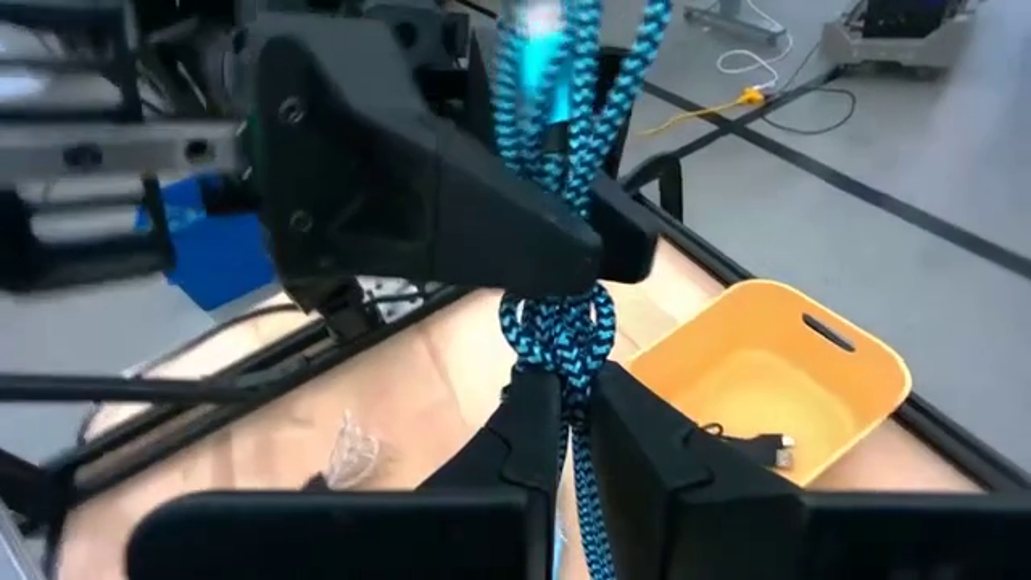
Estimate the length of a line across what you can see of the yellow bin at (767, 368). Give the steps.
Real span: about 12.8 cm
Edge pixels: (733, 435), (816, 301)
Span in pixels = sqrt((816 - 733)^2 + (435 - 301)^2) = 158 px
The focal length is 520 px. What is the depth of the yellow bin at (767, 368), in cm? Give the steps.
Distance from the camera = focal length * real span / span in pixels = 520 * 12.8 / 158 = 42.1 cm
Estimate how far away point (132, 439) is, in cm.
59.1
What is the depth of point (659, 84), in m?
2.666
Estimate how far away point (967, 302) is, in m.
1.414
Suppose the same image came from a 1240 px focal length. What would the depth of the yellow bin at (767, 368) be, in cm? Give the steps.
Distance from the camera = focal length * real span / span in pixels = 1240 * 12.8 / 158 = 100.5 cm
